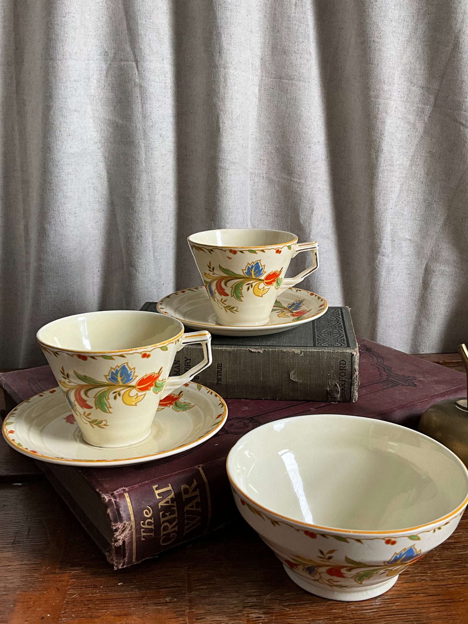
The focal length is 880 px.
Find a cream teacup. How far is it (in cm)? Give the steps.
Pixel: (118, 368)
Edge pixels: (57, 379), (210, 355)
Apparent span = sqrt((210 - 57)^2 + (379 - 355)^2) = 155 px
Physical span: about 10.6 cm
Distance = focal length * physical span / apparent span = 880 * 10.6 / 155 = 60.2 cm
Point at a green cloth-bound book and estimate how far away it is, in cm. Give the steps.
Pixel: (282, 362)
Edge pixels: (173, 366), (357, 358)
Apparent span = sqrt((357 - 173)^2 + (366 - 358)^2) = 184 px
Physical span: about 14.7 cm
Distance = focal length * physical span / apparent span = 880 * 14.7 / 184 = 70.3 cm
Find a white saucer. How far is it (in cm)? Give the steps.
Pixel: (278, 321)
Edge pixels: (158, 311), (324, 312)
Apparent span = sqrt((324 - 158)^2 + (312 - 311)^2) = 166 px
Physical span: about 14.4 cm
Distance = focal length * physical span / apparent span = 880 * 14.4 / 166 = 76.3 cm
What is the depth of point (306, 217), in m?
0.927
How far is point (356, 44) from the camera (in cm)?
87.6
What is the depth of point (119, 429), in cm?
60.1
